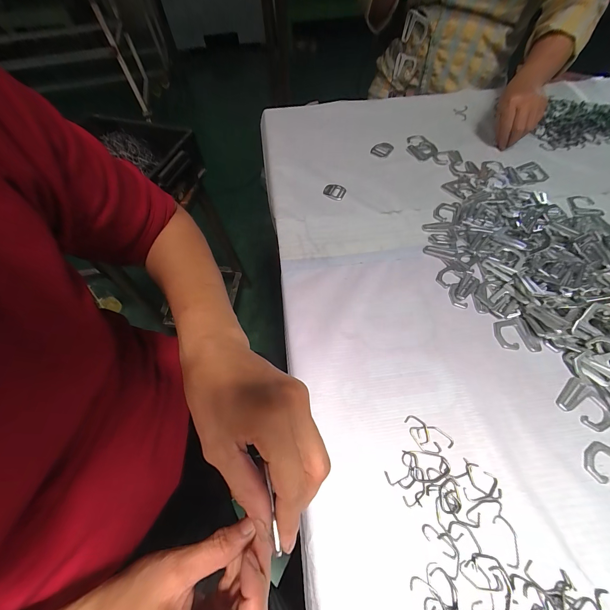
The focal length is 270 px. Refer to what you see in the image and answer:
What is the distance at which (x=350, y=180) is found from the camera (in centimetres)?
51.3

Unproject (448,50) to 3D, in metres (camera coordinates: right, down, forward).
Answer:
(0.397, -0.702, 0.755)

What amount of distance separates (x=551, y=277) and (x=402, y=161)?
339 mm

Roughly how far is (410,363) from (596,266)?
31.2cm

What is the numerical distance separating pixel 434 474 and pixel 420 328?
168 mm

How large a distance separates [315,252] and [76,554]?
1.377ft

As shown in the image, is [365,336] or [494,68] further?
[494,68]

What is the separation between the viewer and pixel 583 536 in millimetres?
263

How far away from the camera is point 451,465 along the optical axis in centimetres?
29.2

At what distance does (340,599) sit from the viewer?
247 millimetres

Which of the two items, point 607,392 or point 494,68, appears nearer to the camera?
point 607,392

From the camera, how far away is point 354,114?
0.665 metres

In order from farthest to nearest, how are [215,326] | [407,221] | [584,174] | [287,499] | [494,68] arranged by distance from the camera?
[494,68] → [584,174] → [407,221] → [215,326] → [287,499]

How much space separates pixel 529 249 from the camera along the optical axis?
0.415 metres

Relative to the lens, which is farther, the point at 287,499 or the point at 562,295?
the point at 562,295

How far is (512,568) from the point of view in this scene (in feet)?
0.829

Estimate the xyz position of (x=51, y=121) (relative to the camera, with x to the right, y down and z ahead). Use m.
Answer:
(-0.156, -0.113, 0.169)

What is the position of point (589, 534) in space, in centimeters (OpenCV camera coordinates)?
(27.5, 22.1, 26.4)

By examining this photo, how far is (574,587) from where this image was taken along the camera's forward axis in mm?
245

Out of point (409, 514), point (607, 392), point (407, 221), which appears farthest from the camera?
point (407, 221)

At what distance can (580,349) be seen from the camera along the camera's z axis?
343mm

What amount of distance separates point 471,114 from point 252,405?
85.2 cm

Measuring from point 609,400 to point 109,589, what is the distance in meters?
0.510
